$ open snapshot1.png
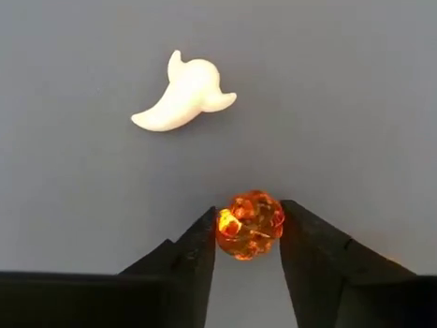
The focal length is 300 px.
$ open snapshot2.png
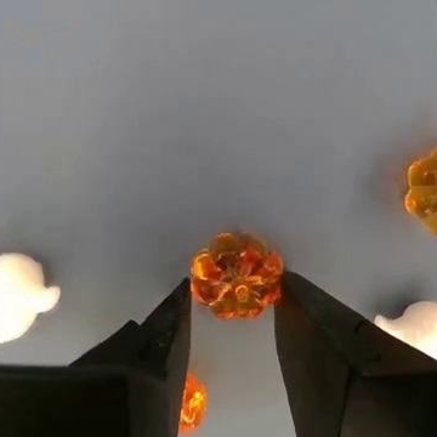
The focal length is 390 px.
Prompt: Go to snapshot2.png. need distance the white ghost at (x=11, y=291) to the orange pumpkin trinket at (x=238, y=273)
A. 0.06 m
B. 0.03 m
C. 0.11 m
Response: A

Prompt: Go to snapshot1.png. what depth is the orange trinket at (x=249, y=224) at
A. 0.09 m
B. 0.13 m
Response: A

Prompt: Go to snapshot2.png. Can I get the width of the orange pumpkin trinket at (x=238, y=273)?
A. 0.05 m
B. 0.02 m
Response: B

